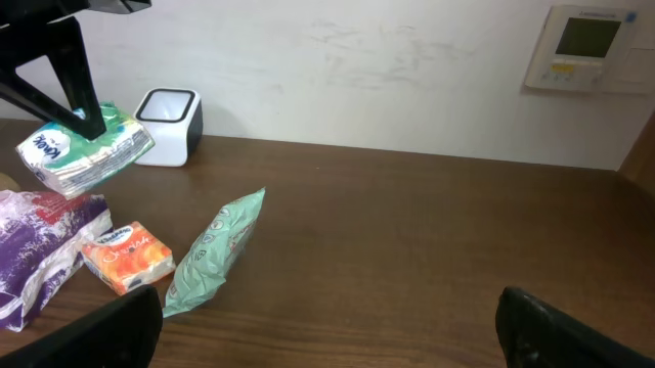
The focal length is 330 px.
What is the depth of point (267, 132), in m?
0.623
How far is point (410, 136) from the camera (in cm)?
61.6
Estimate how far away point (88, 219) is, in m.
0.318
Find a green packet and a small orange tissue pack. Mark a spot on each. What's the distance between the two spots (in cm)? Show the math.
Green packet: pixel (203, 267), depth ≈ 25.9 cm
Small orange tissue pack: pixel (128, 259), depth ≈ 29.7 cm
Offset in the image plane ≈ 8.2 cm
Depth offset = 29.7 - 25.9 = 3.8 cm
Total distance = sqrt(offset in the image plane^2 + depth offset^2) = sqrt(8.2^2 + 3.8^2) = 9.0 cm
